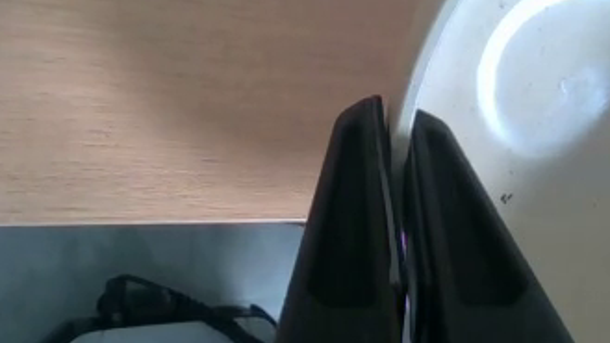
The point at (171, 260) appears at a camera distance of 35.9 in.
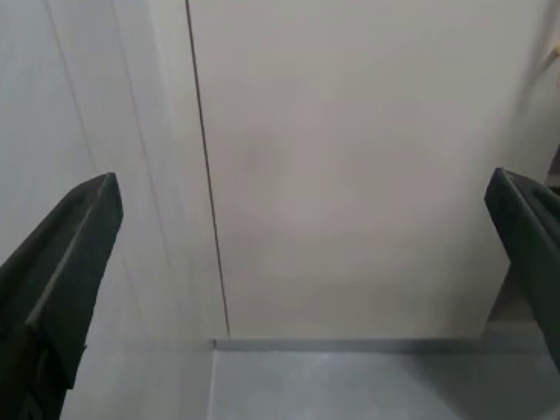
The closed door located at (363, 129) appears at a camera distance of 20.1 in.
